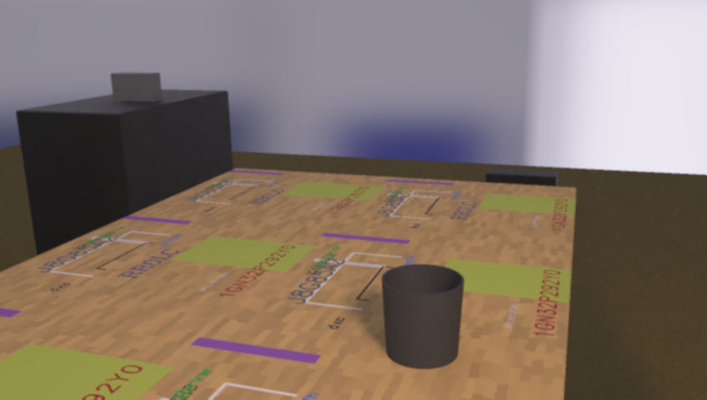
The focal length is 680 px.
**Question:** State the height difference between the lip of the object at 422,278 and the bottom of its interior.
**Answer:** approximately 6.9 centimeters

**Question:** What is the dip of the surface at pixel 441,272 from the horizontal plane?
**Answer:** approximately 87 degrees

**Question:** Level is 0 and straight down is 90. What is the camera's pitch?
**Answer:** approximately 15 degrees

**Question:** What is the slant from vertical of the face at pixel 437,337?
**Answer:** approximately 3 degrees

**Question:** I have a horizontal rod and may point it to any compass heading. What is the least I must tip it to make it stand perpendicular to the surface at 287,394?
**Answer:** approximately 90 degrees

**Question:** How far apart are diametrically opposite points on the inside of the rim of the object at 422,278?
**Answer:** approximately 6.9 centimeters

